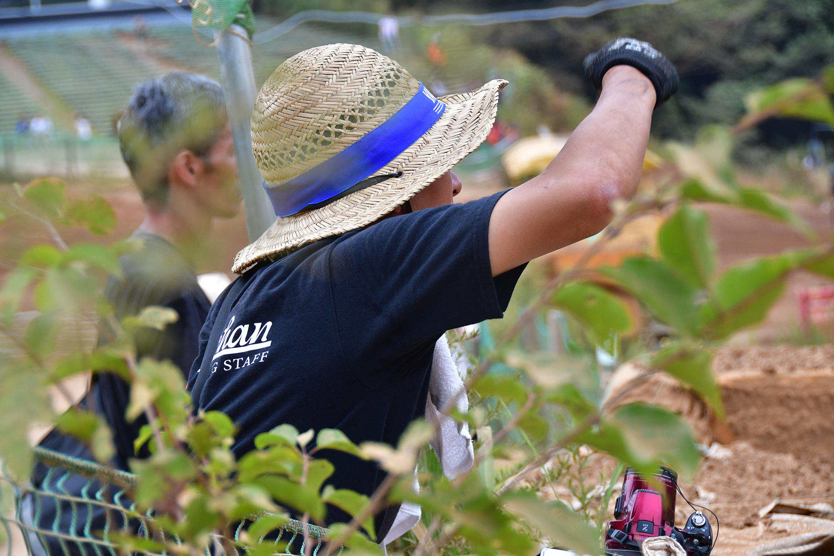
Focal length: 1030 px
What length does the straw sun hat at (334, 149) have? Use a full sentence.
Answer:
Measured end to end, the straw sun hat at (334, 149) is approximately 0.39 m.
